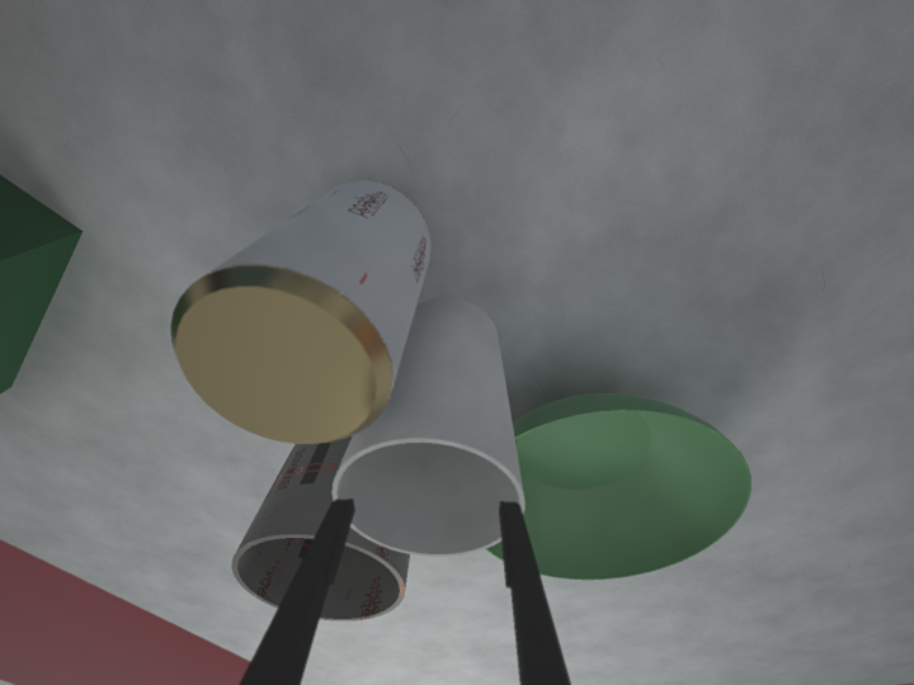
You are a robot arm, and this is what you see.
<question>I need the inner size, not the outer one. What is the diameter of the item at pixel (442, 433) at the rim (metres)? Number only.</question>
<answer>0.072</answer>
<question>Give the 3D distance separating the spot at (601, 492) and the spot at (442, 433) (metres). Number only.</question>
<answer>0.231</answer>
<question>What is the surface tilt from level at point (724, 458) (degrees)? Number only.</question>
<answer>63</answer>
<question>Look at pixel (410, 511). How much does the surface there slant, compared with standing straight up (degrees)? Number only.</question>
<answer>2</answer>
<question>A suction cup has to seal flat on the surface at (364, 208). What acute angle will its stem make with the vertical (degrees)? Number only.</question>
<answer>90</answer>
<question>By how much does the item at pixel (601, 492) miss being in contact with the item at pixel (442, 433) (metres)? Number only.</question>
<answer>0.009</answer>
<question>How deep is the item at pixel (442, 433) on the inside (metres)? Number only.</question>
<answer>0.115</answer>
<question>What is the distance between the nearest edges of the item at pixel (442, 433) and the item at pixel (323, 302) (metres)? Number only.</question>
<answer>0.007</answer>
